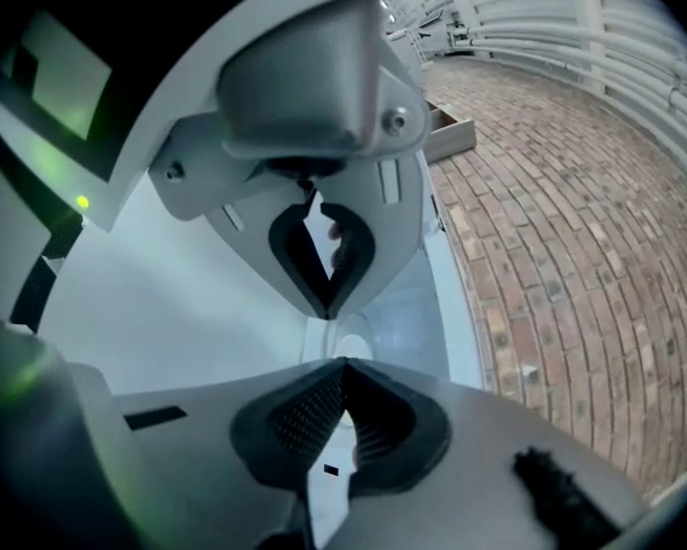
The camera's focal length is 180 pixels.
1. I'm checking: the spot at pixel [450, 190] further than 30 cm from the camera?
yes
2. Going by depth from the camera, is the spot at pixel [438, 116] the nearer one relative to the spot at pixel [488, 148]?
no
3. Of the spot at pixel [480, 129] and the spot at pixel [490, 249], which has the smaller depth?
the spot at pixel [490, 249]
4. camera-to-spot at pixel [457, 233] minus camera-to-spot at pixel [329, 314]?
35.0 cm
